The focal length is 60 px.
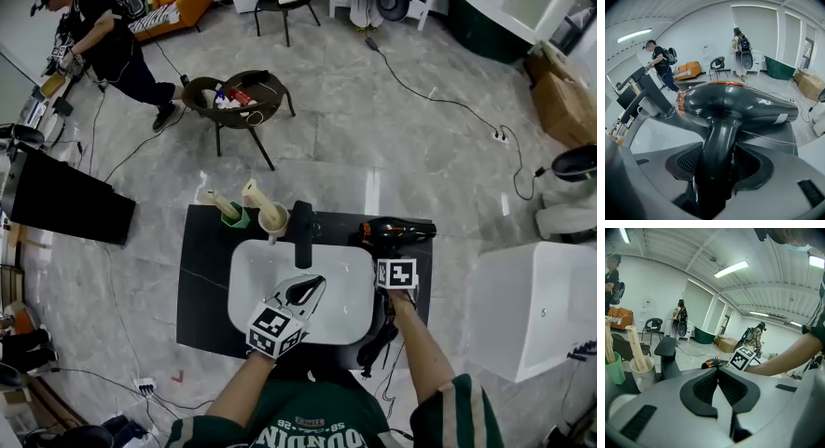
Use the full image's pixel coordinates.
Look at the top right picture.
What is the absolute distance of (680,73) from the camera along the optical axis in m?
2.56

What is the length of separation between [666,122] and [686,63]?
333.6cm

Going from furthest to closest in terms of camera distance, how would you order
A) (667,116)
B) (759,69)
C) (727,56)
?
(727,56), (759,69), (667,116)

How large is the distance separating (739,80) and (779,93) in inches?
46.38

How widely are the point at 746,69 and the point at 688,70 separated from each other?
2218mm

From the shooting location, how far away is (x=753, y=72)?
2002 millimetres

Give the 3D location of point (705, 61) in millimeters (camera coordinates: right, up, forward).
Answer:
(-368, 1815, 2095)

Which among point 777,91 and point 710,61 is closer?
point 777,91

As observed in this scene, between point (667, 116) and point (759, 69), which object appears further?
point (759, 69)

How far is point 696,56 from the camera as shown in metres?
2.24

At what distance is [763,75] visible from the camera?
1.77 metres

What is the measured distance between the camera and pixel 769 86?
1.39 metres

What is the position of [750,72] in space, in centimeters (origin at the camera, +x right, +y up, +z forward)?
(128.5, 138.1, 200.3)

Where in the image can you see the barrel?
(733, 103)

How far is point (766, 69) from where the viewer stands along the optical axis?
176.9 cm

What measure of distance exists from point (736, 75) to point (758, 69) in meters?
0.78

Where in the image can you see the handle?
(716,142)

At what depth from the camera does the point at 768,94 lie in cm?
123.1

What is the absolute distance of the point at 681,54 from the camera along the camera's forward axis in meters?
2.20
